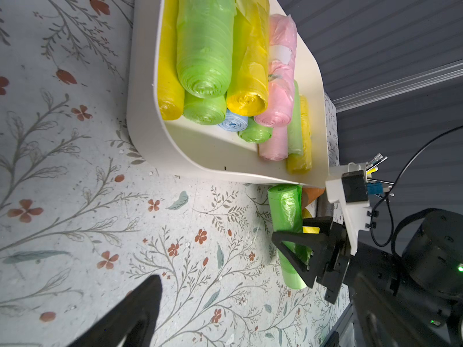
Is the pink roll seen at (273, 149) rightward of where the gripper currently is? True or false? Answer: True.
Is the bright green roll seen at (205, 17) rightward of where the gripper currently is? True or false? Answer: False.
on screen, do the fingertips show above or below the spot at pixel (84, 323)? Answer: Above.
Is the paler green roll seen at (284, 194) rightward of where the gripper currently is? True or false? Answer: True.
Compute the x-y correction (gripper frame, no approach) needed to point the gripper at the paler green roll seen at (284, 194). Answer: Right 3.8 cm; down 5.3 cm.
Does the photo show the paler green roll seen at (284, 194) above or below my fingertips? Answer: Above.
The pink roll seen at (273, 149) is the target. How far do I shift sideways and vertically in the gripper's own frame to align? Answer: Right 2.8 cm; down 2.4 cm.
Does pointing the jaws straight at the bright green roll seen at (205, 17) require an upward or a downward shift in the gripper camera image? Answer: Up.
